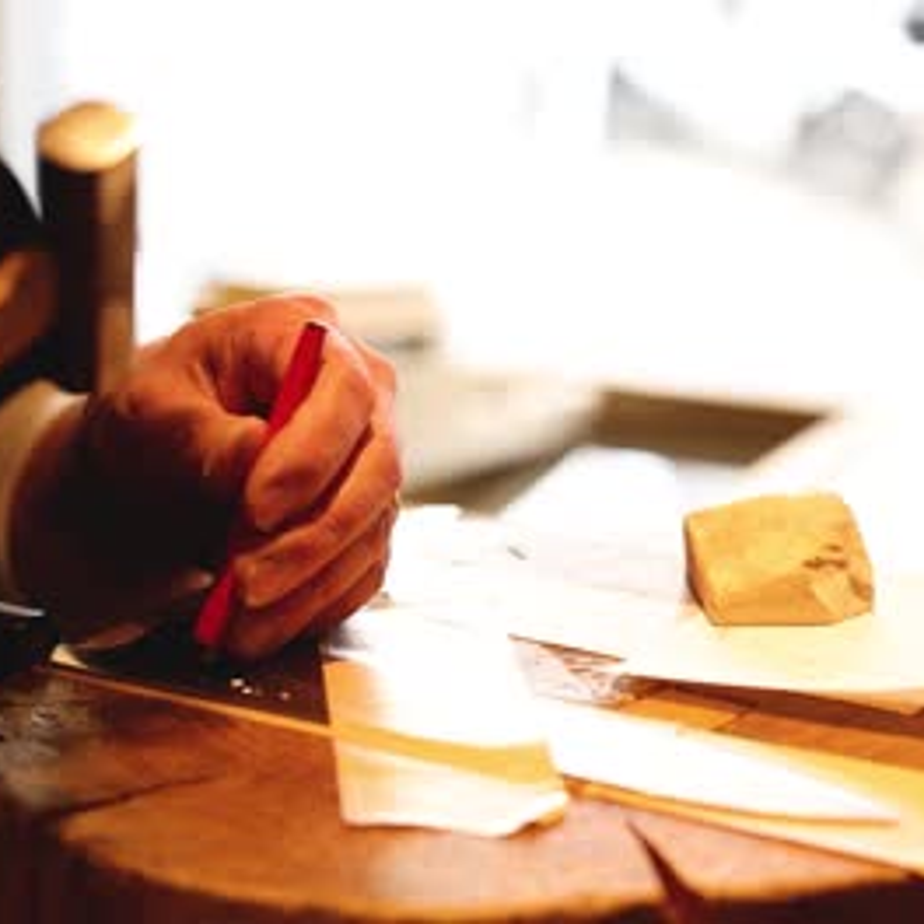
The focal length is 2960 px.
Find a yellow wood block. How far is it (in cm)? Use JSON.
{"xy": [778, 561], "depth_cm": 107.4}
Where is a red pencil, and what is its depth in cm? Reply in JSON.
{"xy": [278, 421], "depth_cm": 106.6}
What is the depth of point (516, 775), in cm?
95.4
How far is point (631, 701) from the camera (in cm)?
102.2
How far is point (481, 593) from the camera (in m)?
1.12
